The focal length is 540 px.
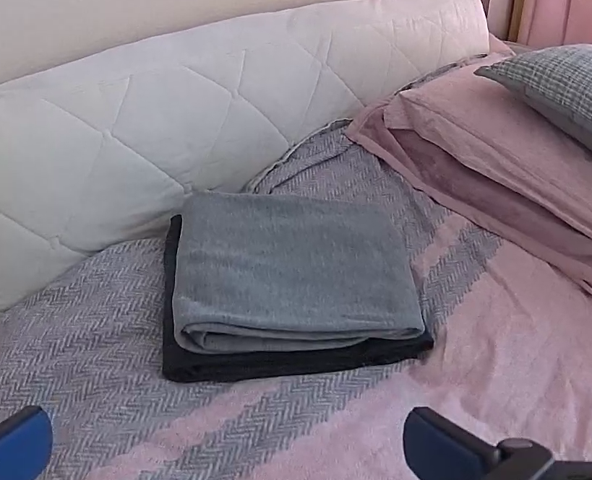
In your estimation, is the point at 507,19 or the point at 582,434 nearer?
the point at 582,434

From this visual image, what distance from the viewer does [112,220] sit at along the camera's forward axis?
728 mm

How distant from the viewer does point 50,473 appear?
0.481 meters

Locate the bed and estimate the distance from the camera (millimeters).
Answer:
(569,386), 627 millimeters

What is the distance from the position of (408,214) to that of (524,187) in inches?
7.68

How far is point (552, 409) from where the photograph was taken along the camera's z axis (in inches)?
23.75

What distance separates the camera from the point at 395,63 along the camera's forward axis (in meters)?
1.072

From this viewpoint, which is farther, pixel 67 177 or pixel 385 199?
pixel 385 199

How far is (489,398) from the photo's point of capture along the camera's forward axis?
2.011 ft

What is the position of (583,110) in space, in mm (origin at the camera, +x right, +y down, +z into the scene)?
(443, -203, 731)

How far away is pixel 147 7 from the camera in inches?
33.36

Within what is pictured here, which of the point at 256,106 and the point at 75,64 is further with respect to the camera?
the point at 256,106

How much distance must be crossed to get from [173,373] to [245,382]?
0.083m

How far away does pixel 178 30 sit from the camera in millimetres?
909

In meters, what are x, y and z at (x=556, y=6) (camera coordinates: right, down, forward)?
(0.943, -0.840, 1.646)

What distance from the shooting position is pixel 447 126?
2.902 feet

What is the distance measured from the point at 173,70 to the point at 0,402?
20.44 inches

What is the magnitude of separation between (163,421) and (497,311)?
0.461 metres
